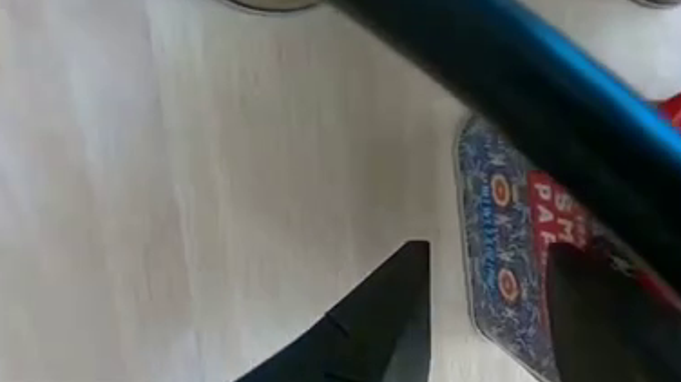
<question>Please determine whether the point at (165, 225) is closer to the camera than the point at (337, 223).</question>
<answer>No</answer>
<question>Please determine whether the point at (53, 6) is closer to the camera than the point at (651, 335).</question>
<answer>No</answer>
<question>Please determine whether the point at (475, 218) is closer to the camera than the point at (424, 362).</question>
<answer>No</answer>
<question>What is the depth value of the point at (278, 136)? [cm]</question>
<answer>Around 14.5 centimeters</answer>
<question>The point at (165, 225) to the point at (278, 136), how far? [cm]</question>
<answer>Around 6.2 centimeters</answer>
